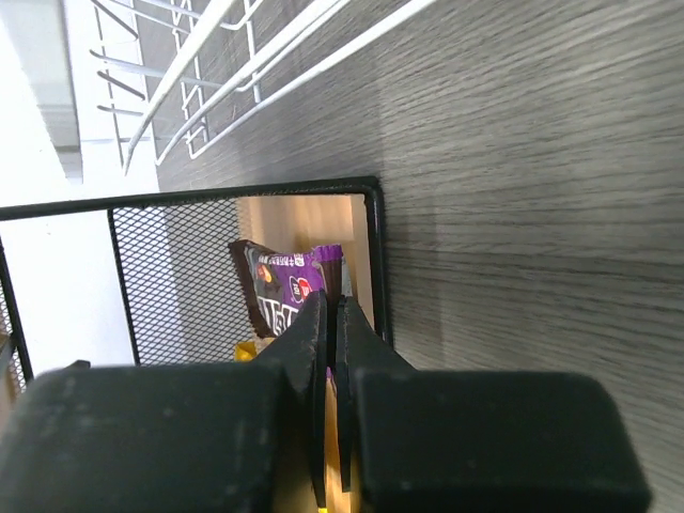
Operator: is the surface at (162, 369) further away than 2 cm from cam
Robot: yes
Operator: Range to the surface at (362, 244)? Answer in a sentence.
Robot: The picture puts the surface at (362, 244) at a depth of 17.6 cm.
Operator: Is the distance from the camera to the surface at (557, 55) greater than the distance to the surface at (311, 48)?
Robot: no
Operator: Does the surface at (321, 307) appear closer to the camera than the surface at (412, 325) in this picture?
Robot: yes
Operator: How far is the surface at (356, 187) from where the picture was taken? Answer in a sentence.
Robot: The picture puts the surface at (356, 187) at a depth of 17.1 cm.
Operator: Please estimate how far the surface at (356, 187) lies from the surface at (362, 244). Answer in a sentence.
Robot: The segment joining the surface at (356, 187) and the surface at (362, 244) has a length of 2.4 cm.
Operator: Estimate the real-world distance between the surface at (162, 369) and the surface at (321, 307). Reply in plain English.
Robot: Straight-line distance, the surface at (162, 369) to the surface at (321, 307): 9.2 cm.
